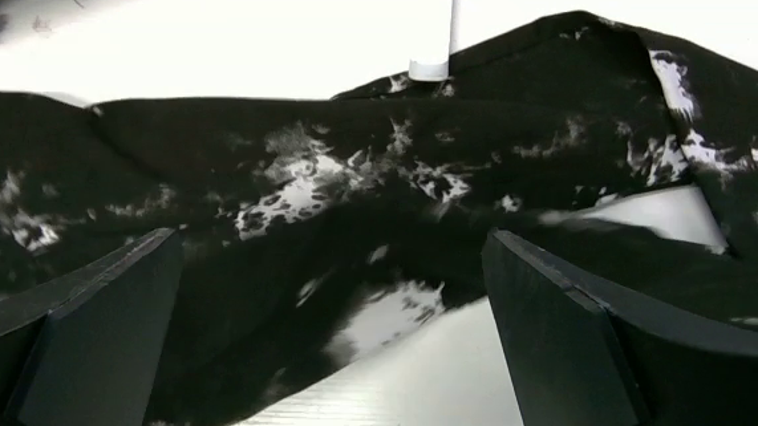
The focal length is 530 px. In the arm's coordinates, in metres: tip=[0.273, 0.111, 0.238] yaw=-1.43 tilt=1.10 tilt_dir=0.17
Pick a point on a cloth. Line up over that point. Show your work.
Cloth: at (308, 185)
Going straight down, the gripper lands at: (356, 276)
Error right in the picture ≈ -0.034 m
Error up in the picture ≈ 0.065 m
Picture right, in the arm's axes = (cos(yaw), sin(yaw)) = (cos(-1.43), sin(-1.43)) = (0.140, -0.990)
Picture up, in the arm's axes = (-sin(yaw), cos(yaw)) = (0.990, 0.140)
Move = error right × picture right + error up × picture up = -0.034 × (0.140, -0.990) + 0.065 × (0.990, 0.140) = (0.060, 0.043) m
Goal = tip + move = (0.273, 0.111) + (0.060, 0.043) = (0.333, 0.154) m
Distance to move = √(0.060² + 0.043²) = 0.074 m
Lined up to begin with (within 0.02 m)? 0.074 ≥ 0.02, so no
